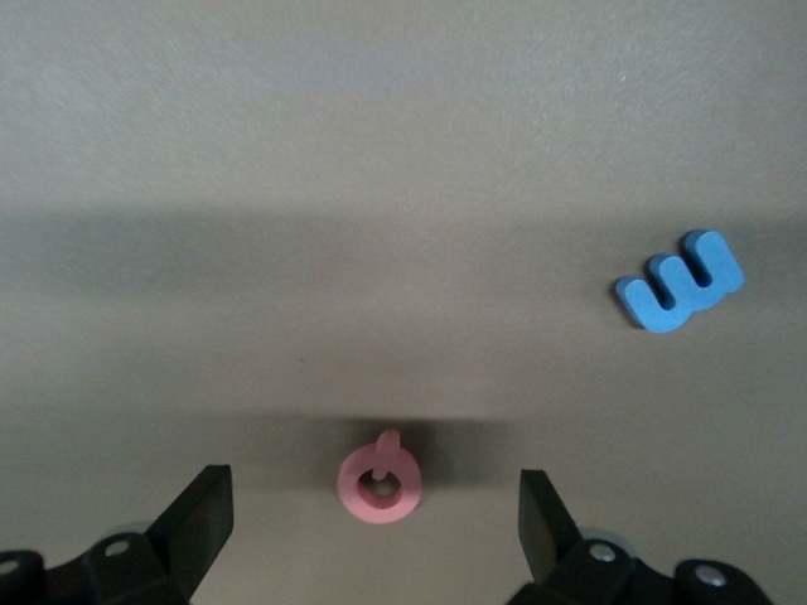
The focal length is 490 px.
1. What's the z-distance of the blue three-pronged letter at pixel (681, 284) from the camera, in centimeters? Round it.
17
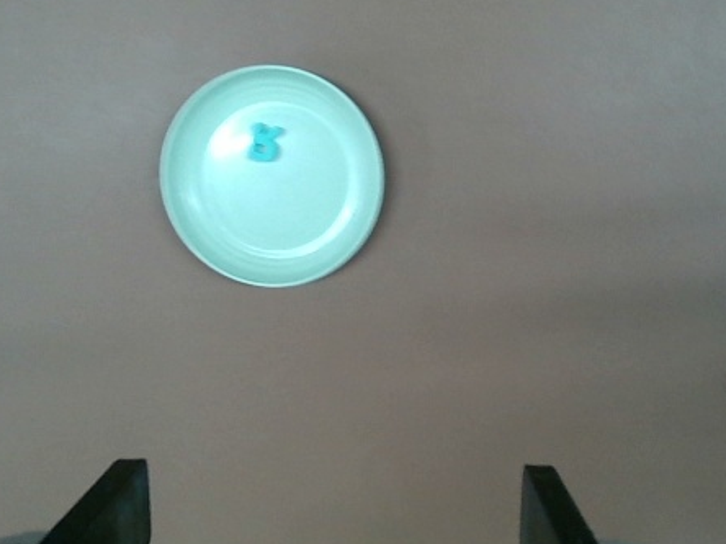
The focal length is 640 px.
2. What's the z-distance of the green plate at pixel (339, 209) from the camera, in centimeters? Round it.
59
